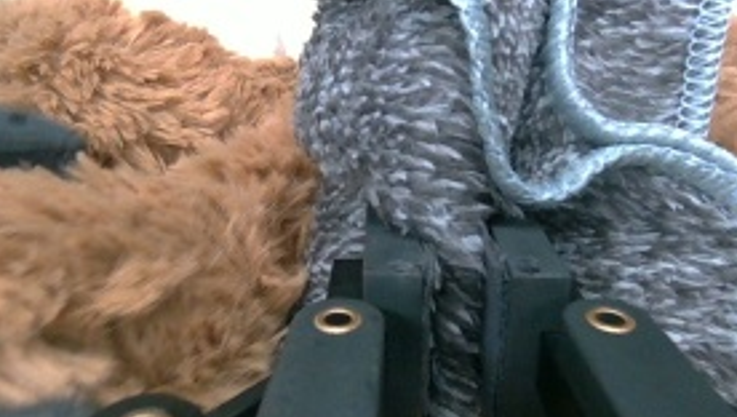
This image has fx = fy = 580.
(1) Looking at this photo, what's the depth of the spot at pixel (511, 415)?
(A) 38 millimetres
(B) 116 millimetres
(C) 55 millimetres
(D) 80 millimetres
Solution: (D)
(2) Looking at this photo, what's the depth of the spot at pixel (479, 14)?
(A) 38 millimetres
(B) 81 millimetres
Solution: (B)
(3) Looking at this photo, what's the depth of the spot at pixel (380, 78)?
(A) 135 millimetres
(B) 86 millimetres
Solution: (B)
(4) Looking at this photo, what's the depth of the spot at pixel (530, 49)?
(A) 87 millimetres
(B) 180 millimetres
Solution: (A)
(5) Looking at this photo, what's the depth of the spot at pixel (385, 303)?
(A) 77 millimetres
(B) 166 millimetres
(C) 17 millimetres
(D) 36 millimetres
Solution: (A)
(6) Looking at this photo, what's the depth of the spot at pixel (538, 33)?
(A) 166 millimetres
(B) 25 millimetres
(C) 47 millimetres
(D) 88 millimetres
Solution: (D)
